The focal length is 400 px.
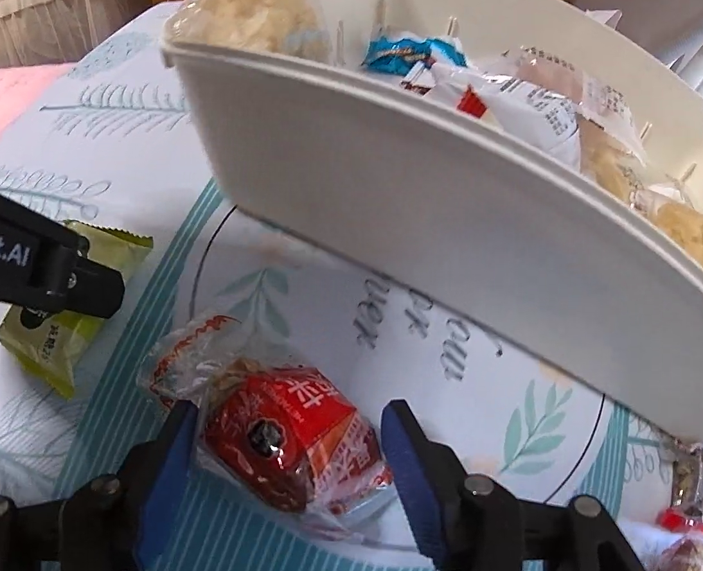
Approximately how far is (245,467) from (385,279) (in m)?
0.094

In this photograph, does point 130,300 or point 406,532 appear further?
point 130,300

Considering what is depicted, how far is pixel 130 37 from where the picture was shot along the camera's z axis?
0.867ft

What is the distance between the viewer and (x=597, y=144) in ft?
0.538

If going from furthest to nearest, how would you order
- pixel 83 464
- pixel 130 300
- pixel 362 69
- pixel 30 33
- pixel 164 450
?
pixel 30 33 → pixel 362 69 → pixel 130 300 → pixel 83 464 → pixel 164 450

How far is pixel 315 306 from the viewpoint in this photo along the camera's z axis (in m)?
0.152

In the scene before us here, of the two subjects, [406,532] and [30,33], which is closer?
[406,532]

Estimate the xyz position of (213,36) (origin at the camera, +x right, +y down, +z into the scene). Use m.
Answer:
(-0.040, -0.080, 0.100)

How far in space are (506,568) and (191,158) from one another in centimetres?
20.9

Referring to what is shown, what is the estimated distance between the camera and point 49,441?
0.108 m

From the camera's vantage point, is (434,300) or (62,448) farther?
(434,300)

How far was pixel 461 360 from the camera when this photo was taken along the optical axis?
14.9 cm

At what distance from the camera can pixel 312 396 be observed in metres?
0.107

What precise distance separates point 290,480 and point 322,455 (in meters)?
0.011

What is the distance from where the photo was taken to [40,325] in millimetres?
110

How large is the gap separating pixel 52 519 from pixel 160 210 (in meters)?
0.144

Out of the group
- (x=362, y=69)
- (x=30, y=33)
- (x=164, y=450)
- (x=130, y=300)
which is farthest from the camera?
(x=30, y=33)

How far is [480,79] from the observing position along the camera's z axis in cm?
15.5

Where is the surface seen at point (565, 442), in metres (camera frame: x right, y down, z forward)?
(0.091, 0.062, 0.137)

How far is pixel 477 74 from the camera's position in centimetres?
15.8

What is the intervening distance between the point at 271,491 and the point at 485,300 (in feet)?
0.320

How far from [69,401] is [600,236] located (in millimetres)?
185

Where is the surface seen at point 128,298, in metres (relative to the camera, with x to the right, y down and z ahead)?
(-0.091, 0.005, 0.143)
